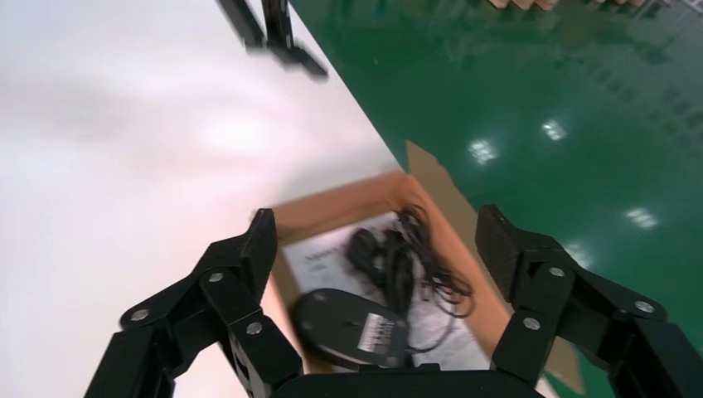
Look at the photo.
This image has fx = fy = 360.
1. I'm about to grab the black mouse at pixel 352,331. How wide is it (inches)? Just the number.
2.3
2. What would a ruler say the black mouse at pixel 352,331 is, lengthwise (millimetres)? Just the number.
103
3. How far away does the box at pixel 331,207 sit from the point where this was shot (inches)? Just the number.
14.5
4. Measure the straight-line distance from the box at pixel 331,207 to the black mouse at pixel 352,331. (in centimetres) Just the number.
12.6
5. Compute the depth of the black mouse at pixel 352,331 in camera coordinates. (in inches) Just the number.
11.6
